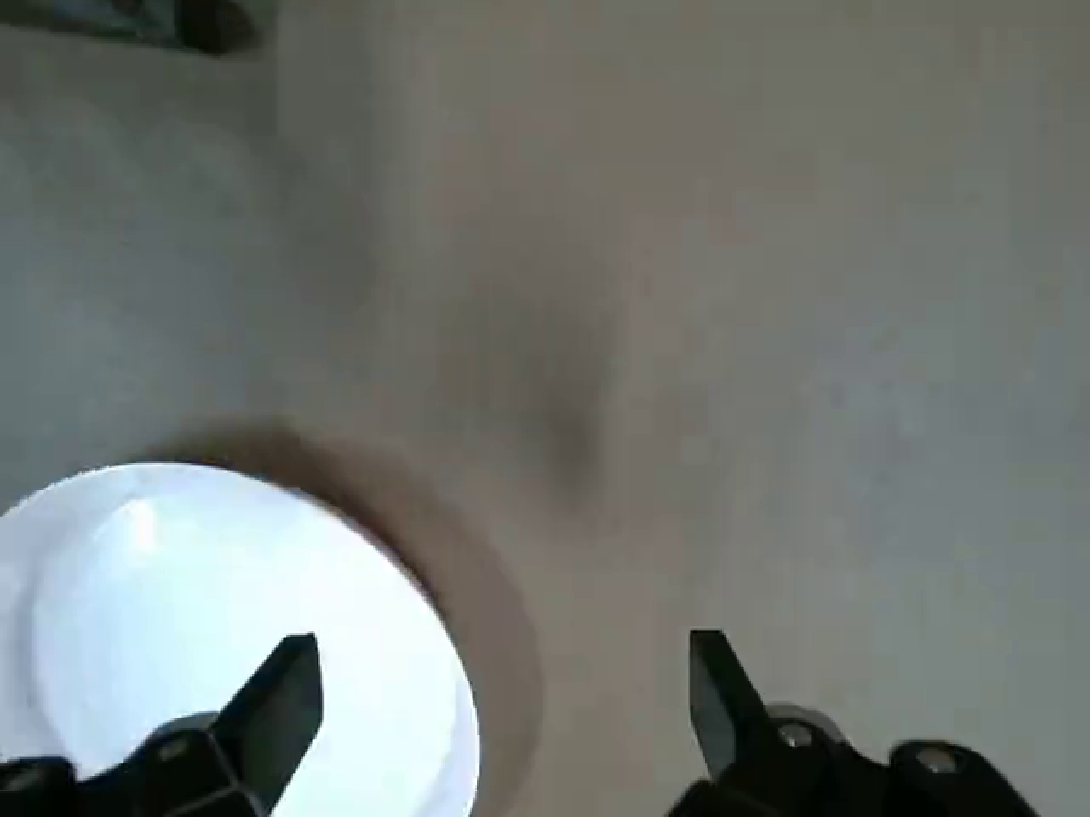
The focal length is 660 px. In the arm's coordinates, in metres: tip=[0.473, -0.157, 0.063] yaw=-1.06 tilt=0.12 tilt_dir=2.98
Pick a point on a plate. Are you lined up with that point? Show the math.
Plate: at (258, 630)
Spot straight below the gripper: (536, 537)
Gap right in the image ≈ -0.098 m
Gap up in the image ≈ -0.037 m
Image right, in the arm's axes = (cos(yaw), sin(yaw)) = (cos(-1.06), sin(-1.06)) = (0.489, -0.872)
Image up, in the arm's axes = (-sin(yaw), cos(yaw)) = (0.872, 0.489)
Move = gap right × image right + gap up × image up = -0.098 × (0.489, -0.872) + (-0.037) × (0.872, 0.489) = (-0.080, 0.067) m
New position = tip + move = (0.473, -0.157) + (-0.080, 0.067) = (0.393, -0.090) m
Length of the move = √((-0.080)² + 0.067²) = 0.104 m
Lined up (within 0.02 m)? 0.104 ≥ 0.02, so no
